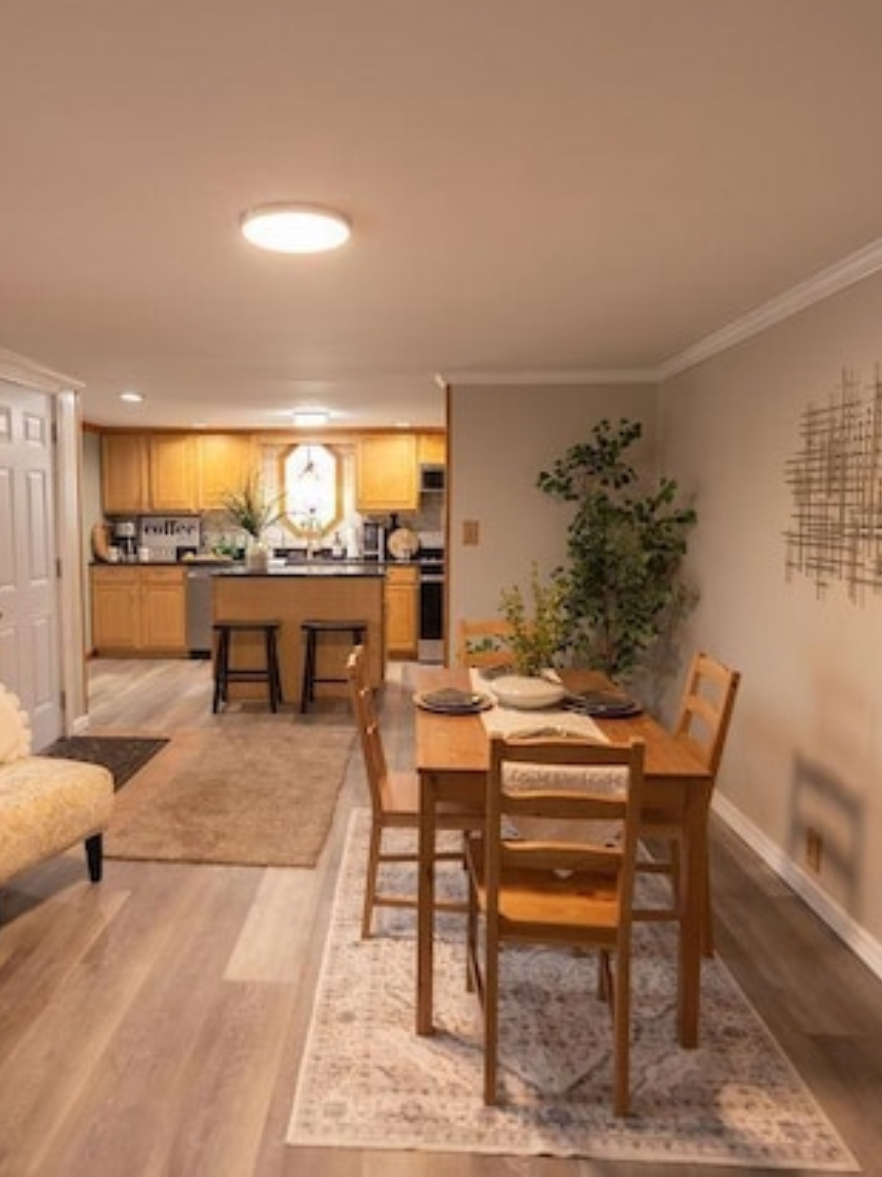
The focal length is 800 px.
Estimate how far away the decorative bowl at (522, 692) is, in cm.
263.9
